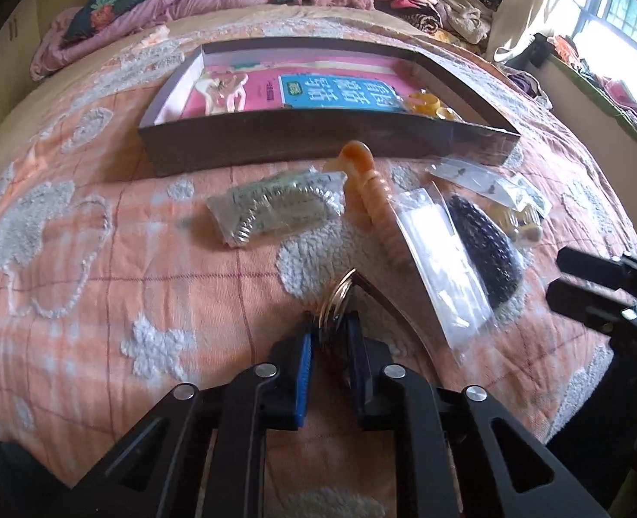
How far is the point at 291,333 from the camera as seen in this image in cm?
11.5

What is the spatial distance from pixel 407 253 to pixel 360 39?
0.557 m

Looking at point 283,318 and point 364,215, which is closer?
point 283,318

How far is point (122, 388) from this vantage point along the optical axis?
0.088 meters

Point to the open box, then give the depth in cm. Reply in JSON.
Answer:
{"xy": [321, 141], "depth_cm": 15.6}

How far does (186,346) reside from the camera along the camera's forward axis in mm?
103

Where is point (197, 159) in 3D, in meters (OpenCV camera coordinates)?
(-0.076, -0.062, 0.147)

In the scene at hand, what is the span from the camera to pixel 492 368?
0.365 feet

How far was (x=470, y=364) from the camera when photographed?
11.2cm

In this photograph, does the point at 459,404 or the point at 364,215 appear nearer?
the point at 459,404

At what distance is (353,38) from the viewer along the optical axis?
0.421 m

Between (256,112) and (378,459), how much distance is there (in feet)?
0.601

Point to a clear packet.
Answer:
(282,206)

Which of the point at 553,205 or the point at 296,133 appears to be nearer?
the point at 296,133

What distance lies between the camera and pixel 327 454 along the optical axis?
0.089 meters

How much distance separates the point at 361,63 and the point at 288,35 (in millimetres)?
236

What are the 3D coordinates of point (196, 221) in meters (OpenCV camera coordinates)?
(-0.067, -0.021, 0.135)

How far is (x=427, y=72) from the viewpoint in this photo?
273 mm

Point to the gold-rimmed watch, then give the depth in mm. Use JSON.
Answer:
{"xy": [339, 297], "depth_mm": 111}

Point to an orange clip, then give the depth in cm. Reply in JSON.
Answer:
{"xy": [372, 197], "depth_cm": 13.9}

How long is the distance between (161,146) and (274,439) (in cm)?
16.7
